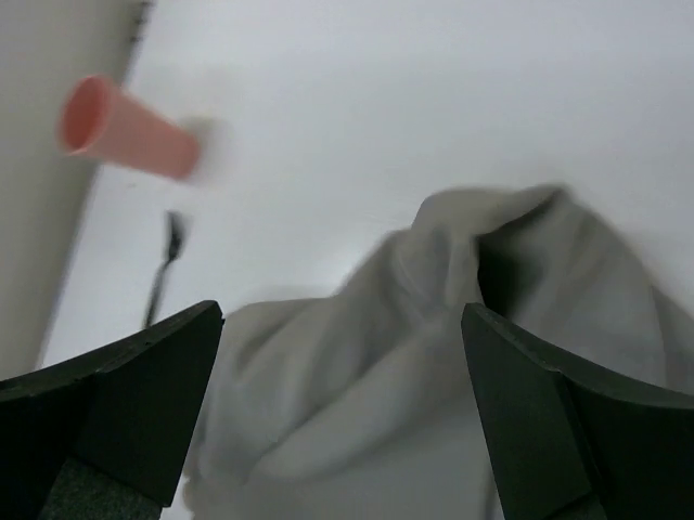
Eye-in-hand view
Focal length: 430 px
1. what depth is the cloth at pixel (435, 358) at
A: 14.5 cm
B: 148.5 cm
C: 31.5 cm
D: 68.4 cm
C
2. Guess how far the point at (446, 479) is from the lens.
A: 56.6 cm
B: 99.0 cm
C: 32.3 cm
C
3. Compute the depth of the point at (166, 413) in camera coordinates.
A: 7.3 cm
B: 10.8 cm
B
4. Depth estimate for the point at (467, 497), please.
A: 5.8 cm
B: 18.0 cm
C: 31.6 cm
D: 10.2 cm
C
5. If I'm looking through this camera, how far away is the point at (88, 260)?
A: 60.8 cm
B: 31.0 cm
A
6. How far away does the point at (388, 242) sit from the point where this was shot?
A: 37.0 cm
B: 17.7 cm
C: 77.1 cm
A
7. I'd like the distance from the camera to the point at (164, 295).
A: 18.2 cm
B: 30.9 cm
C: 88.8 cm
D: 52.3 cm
D
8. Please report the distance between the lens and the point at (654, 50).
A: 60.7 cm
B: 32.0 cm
B
